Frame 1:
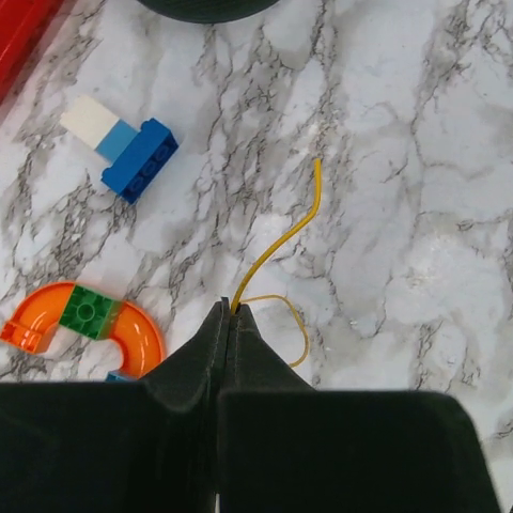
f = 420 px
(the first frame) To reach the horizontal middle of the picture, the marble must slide left.
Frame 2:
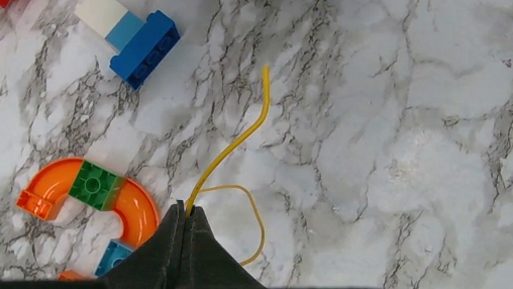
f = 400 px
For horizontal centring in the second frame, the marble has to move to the left.
